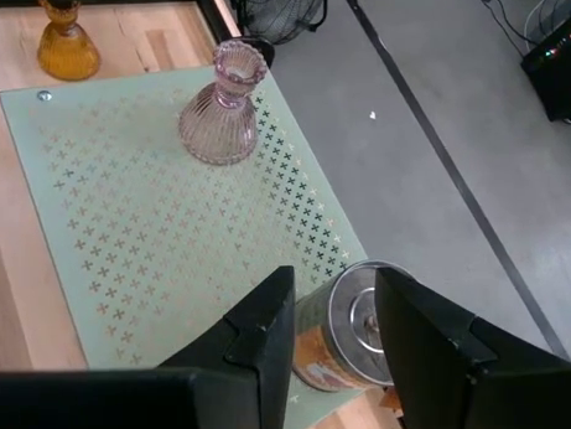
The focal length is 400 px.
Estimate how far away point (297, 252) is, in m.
0.336
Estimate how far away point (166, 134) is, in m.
0.338
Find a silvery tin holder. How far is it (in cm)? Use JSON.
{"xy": [348, 330], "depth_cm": 23.5}
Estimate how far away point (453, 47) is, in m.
2.358
